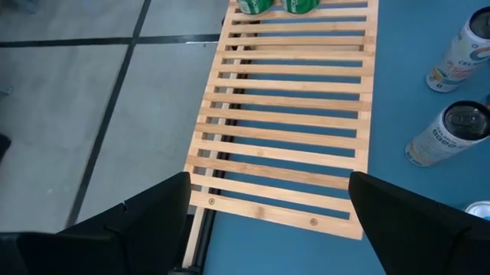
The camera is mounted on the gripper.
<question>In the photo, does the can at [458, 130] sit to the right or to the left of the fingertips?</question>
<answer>Right</answer>
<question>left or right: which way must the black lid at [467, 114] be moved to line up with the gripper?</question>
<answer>Left</answer>
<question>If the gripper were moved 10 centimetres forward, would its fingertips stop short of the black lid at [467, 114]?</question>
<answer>Yes</answer>
